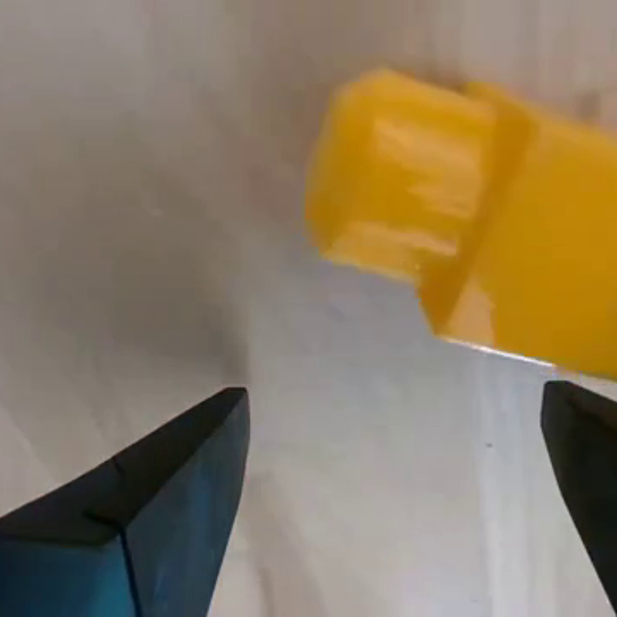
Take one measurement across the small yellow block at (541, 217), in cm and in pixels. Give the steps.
Actual span: about 3.2 cm
Edge pixels: (493, 348), (576, 123)
Apparent span = sqrt((576 - 493)^2 + (348 - 123)^2) = 240 px
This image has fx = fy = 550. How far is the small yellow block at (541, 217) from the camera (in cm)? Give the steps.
Distance from the camera = focal length * actual span / apparent span = 550 * 3.2 / 240 = 7.3 cm
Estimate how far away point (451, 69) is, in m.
0.090
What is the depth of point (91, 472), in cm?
6.9
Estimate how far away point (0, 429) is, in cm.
12.0
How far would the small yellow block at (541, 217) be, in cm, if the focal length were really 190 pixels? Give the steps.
Distance from the camera = focal length * actual span / apparent span = 190 * 3.2 / 240 = 2.5 cm
